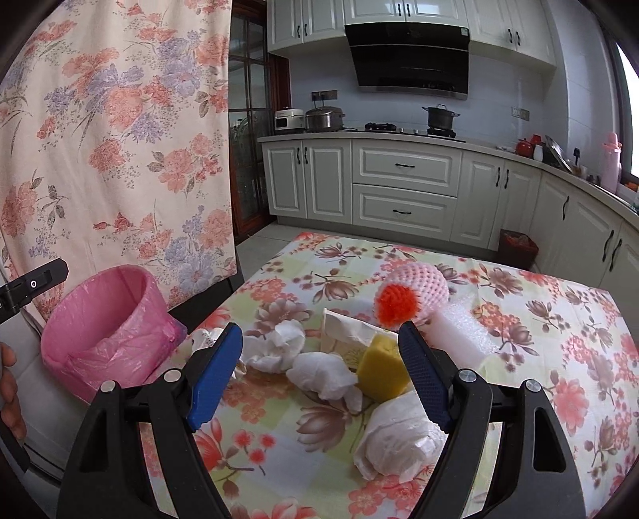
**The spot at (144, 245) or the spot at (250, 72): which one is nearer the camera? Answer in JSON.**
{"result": "spot at (144, 245)"}

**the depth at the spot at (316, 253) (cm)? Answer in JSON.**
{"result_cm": 47.6}

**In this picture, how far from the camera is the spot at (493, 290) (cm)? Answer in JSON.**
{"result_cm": 34.2}

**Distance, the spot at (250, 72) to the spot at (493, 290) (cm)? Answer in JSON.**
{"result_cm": 238.6}

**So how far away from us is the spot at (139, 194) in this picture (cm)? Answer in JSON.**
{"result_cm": 42.7}

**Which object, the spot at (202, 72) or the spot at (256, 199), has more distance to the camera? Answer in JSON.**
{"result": "spot at (256, 199)"}

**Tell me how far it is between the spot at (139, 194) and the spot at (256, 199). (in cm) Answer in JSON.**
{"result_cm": 183.7}

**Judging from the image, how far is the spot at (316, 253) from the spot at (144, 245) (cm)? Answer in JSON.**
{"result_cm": 40.2}

